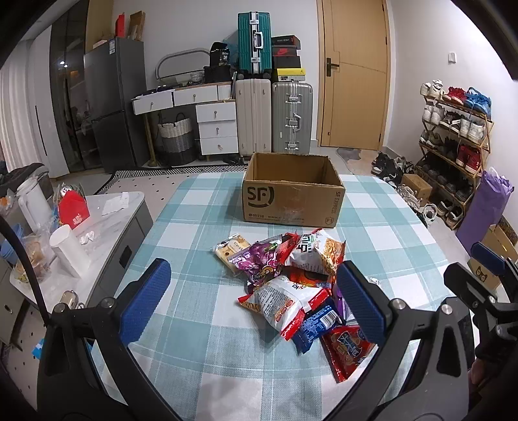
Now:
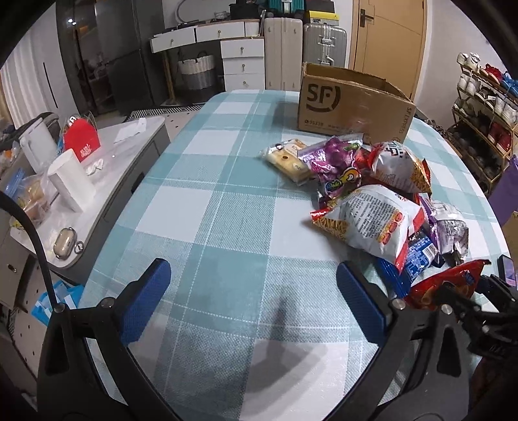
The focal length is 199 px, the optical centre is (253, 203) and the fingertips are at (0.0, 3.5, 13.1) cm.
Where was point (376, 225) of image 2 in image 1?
[274, 308]
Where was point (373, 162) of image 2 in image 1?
[286, 258]
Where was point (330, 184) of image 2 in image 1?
[255, 276]
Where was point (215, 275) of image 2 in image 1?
[179, 335]
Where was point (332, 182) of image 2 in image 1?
[256, 274]
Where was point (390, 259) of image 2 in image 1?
[280, 331]
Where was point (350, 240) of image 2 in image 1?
[262, 316]
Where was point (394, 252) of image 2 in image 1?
[281, 327]
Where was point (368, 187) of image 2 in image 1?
[275, 281]
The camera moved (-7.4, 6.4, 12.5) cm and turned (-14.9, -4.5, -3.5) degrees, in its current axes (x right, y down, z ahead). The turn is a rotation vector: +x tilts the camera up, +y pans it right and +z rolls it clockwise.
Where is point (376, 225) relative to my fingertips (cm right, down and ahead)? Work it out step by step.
Match in image 1: (274, 308)
Lens distortion: too large to triangulate
Depth ≈ 16.3 cm
Right of the camera ≈ 11.7 cm
Down from the camera ≈ 2.0 cm
Offset = (right, down, depth) - fingertips = (11.7, 2.0, 16.3) - (0.0, 3.5, 13.1) = (11.7, -1.5, 3.2) cm
Would the fingertips close on that exact spot? no
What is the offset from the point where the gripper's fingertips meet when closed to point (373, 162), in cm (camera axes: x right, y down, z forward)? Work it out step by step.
Match in image 1: (286, 258)
Lens distortion: too large to triangulate
Depth ≈ 22.1 cm
Right of the camera ≈ 15.5 cm
Down from the camera ≈ -5.3 cm
Offset = (right, down, depth) - fingertips = (15.5, -5.3, 22.1) - (0.0, 3.5, 13.1) = (15.5, -8.8, 9.0) cm
Would the fingertips close on that exact spot? no
